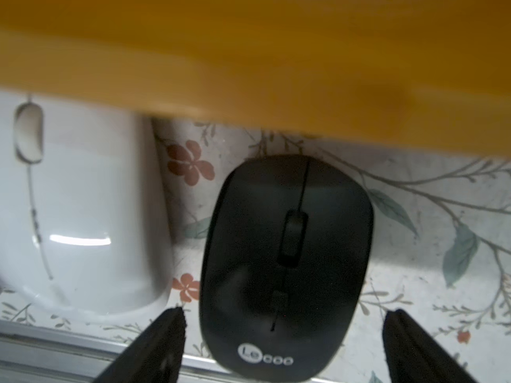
need width of the black mouse at (288,240)
Report lengths in cm. Leave out the unit.
Answer:
5.7
What would a ruler say the black mouse at (288,240) is, lengthwise (cm)? Leave out the unit.
Answer:
8.5
Tell me how far into the scene the white mouse at (58,175) sits, measured from the camera. Report lengths in cm. Leave out the unit.
Answer:
8.2
